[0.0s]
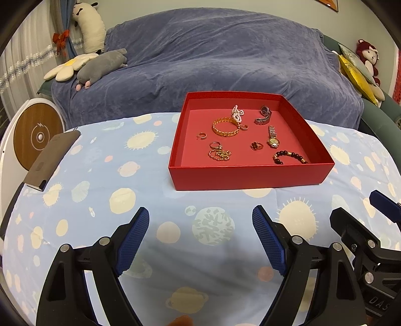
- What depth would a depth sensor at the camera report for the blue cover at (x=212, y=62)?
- 72.0cm.
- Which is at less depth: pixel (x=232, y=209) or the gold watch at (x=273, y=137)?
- Pixel (x=232, y=209).
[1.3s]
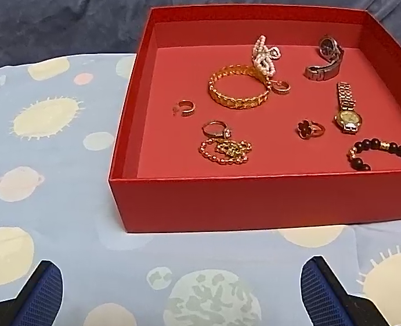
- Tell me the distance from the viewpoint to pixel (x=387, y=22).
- 71.1cm.
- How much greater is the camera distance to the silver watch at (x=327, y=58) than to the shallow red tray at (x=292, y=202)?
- 15.5cm.
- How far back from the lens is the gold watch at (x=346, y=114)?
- 28.4cm.
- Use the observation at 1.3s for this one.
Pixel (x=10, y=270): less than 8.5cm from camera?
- No.
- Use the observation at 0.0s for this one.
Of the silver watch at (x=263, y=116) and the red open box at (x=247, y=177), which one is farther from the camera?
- The silver watch.
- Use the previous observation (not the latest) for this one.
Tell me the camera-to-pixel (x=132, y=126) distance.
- 33.8cm.
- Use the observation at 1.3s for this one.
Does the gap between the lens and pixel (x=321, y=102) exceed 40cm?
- No.
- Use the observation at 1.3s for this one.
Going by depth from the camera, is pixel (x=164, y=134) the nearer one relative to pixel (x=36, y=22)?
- Yes.
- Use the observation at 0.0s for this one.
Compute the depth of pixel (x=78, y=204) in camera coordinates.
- 20.1cm.
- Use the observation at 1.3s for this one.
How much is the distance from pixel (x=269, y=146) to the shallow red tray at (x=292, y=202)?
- 8.0cm.
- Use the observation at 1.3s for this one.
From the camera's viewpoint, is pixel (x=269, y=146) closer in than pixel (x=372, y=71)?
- Yes.
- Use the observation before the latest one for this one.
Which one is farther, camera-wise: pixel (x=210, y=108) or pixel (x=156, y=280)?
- Pixel (x=210, y=108).
